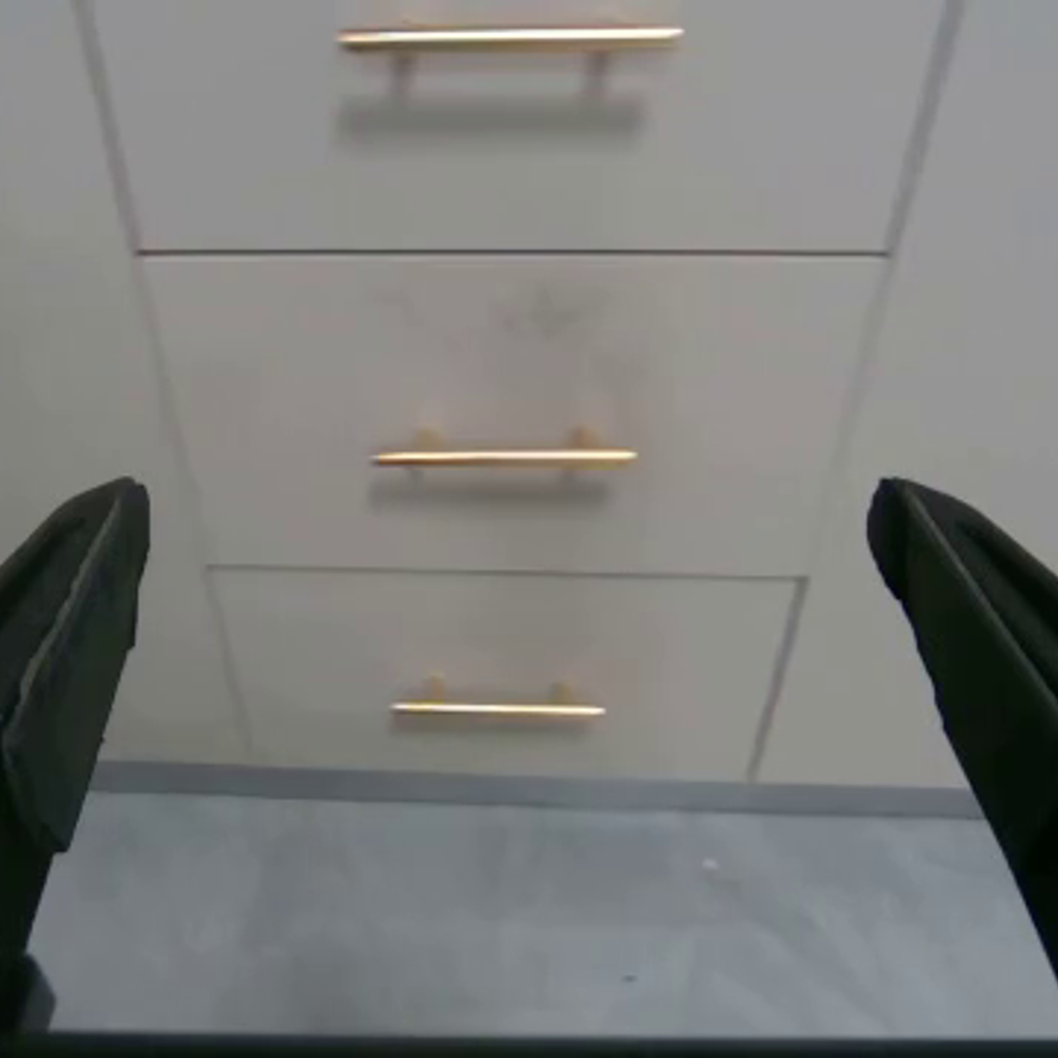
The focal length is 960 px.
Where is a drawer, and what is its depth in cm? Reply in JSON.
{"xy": [706, 145], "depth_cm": 47.3}
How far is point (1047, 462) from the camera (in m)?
0.577
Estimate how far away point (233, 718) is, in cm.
79.3
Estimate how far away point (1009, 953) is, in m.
0.690
